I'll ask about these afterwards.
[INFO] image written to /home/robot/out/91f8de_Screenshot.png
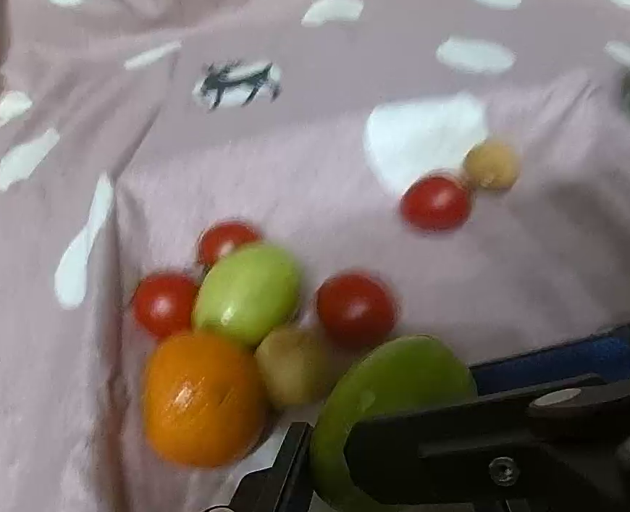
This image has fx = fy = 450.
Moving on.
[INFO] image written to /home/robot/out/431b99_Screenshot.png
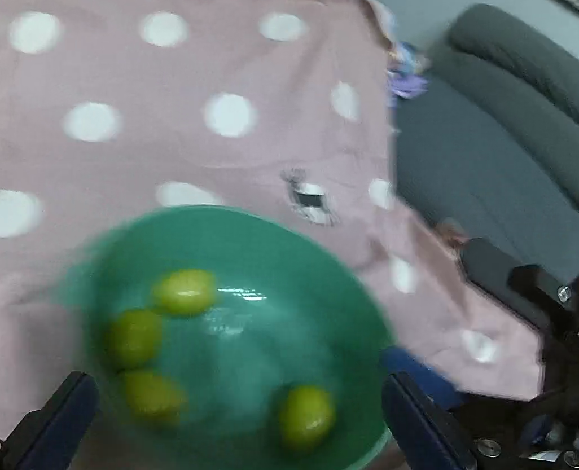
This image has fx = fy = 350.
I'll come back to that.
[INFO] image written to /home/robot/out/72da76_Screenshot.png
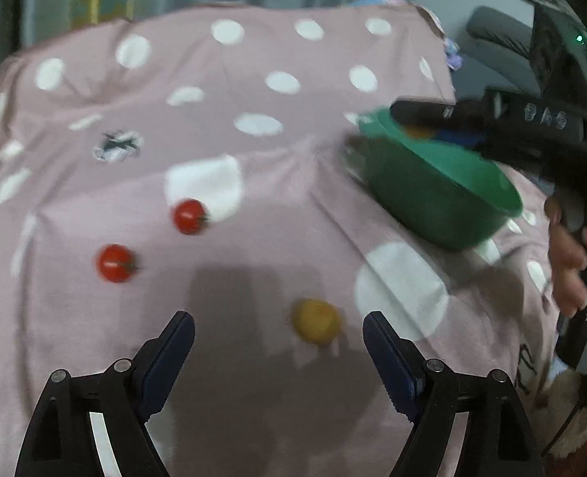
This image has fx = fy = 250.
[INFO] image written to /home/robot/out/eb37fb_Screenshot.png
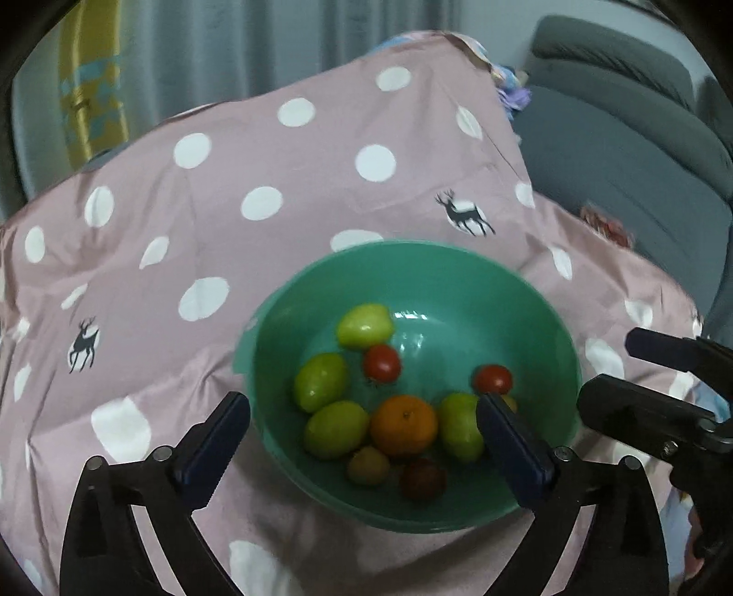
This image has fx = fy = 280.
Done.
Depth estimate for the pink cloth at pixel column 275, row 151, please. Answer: 41.1 cm.
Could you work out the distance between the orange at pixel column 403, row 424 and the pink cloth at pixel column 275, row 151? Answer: 45.8 cm.
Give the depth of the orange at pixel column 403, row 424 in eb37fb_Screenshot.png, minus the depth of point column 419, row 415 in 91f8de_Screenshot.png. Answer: 9.1 cm.
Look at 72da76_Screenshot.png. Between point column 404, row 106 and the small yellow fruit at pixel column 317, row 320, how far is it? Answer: 13.9 cm.
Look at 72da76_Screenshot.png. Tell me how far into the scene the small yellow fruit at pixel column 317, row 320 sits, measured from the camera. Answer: 14.3 cm.
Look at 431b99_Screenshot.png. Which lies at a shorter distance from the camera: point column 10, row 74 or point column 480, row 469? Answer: Point column 480, row 469.
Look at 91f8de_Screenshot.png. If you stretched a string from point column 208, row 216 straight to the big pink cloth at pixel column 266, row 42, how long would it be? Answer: 27.0 cm.
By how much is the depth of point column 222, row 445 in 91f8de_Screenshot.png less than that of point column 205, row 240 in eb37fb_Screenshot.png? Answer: 24.5 cm.
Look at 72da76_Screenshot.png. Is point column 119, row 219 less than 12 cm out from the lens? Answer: Nope.
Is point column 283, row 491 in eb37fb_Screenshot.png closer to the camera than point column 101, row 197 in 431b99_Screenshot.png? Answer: Yep.
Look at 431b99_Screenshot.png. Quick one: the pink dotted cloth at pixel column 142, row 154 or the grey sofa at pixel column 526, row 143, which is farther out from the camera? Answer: The grey sofa.
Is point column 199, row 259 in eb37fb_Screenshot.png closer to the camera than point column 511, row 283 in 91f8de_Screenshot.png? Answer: Nope.
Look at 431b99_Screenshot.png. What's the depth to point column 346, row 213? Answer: 54.6 cm.
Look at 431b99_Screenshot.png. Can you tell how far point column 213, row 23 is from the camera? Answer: 48.9 cm.
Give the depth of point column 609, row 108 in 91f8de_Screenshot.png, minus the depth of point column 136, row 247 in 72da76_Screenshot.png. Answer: 5.1 cm.
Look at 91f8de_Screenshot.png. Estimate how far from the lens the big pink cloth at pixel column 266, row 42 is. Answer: 40.1 cm.
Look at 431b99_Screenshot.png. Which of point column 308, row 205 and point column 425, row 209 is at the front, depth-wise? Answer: Point column 308, row 205.
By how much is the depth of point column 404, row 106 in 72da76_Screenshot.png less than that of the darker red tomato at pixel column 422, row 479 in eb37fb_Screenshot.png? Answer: 2.4 cm.
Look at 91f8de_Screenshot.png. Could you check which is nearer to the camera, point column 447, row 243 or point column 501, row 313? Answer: Point column 501, row 313.
